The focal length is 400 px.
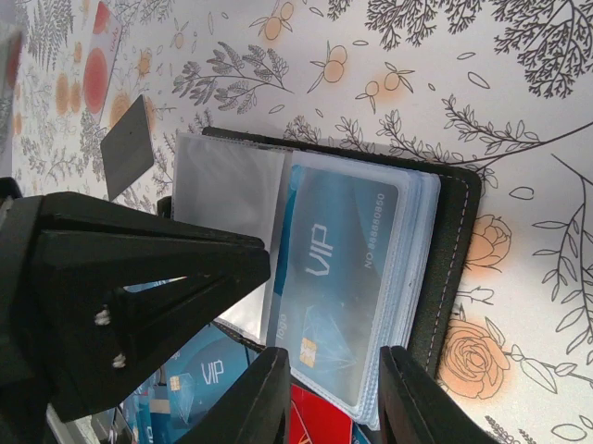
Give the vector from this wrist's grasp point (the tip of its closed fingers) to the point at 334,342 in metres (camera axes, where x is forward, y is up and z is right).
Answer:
(0.059, -0.012, 0.005)

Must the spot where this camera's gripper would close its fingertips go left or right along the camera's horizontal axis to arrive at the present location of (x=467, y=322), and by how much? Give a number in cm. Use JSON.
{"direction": "right", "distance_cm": 4.7}

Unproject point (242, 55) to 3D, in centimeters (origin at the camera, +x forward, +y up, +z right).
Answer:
(20.9, 8.6, -2.8)

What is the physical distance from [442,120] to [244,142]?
0.09 meters

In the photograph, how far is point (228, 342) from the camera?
0.720 feet

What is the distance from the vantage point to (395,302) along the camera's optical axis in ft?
0.45

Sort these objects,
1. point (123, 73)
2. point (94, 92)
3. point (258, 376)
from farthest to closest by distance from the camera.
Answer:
point (94, 92), point (123, 73), point (258, 376)

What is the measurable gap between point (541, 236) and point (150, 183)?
248 mm

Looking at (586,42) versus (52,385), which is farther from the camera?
(52,385)

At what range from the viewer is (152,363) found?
0.501 feet

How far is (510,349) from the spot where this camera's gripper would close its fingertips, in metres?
0.06

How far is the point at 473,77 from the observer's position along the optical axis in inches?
4.87

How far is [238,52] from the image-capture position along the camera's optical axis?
211 millimetres

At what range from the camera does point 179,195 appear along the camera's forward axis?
206 millimetres

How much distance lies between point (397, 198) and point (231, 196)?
86 millimetres

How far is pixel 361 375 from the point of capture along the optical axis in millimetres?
145

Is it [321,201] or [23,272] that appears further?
[321,201]

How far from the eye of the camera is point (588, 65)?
101mm

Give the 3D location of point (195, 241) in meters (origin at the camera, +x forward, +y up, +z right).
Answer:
(0.149, -0.007, -0.037)

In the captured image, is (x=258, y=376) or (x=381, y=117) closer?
(x=258, y=376)

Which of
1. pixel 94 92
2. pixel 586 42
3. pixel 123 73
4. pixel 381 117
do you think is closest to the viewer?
pixel 586 42

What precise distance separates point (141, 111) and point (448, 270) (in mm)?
248

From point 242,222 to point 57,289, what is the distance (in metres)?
0.08

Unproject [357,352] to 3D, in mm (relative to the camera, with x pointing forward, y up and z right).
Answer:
(146, -49, 23)

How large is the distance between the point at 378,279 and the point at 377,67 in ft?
0.26

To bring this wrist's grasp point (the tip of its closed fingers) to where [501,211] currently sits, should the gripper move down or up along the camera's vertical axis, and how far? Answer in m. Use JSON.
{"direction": "up", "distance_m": 0.038}

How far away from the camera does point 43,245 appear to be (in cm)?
12.3
